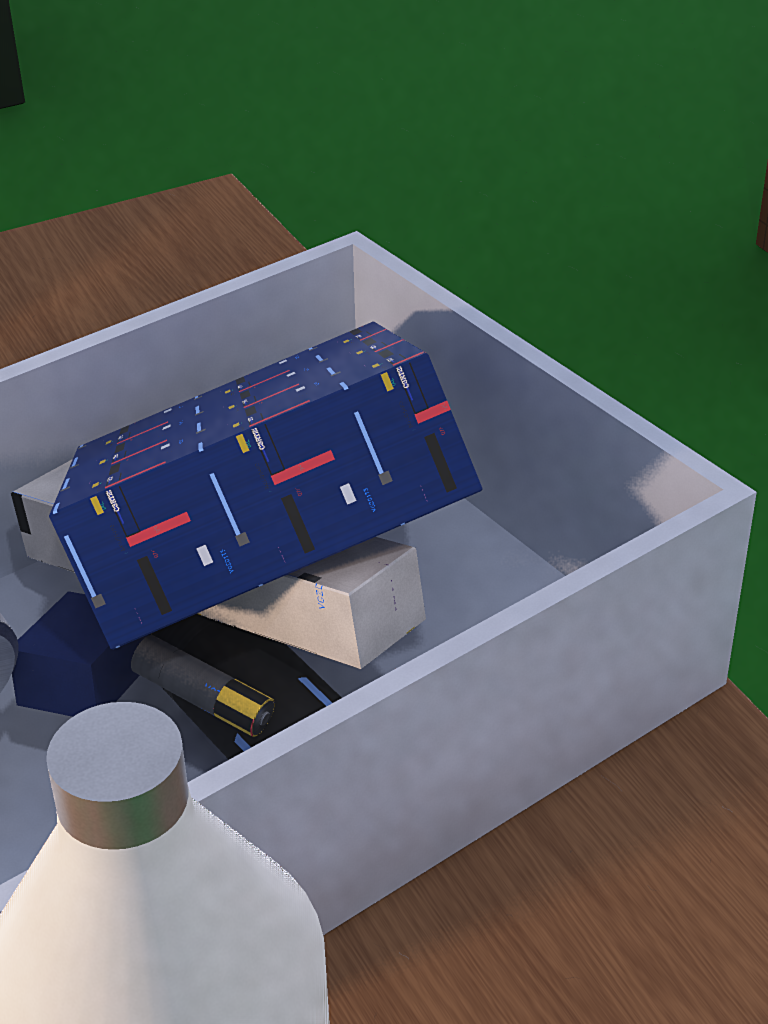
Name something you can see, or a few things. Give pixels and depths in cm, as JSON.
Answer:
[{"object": "block", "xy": [70, 661], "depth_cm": 72.9}]

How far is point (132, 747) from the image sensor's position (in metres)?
0.371

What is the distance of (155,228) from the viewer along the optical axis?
1182mm

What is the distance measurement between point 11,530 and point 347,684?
0.200 m

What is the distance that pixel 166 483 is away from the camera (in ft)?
2.241

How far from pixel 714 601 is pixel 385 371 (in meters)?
0.199

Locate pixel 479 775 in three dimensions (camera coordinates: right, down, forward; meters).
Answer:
(0.041, 0.114, 0.718)

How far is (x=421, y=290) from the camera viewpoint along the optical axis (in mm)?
880

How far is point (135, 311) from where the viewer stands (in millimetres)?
1096

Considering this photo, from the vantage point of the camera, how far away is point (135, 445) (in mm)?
778

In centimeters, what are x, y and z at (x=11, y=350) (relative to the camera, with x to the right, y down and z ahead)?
(-23.8, -10.3, 106.2)

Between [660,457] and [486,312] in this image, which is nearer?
[660,457]

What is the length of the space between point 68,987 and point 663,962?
0.373 meters

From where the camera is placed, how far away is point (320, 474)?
690 mm

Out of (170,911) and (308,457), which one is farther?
(308,457)

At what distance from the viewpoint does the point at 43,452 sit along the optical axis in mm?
858

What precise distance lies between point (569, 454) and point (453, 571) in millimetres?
97

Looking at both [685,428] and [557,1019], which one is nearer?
[557,1019]
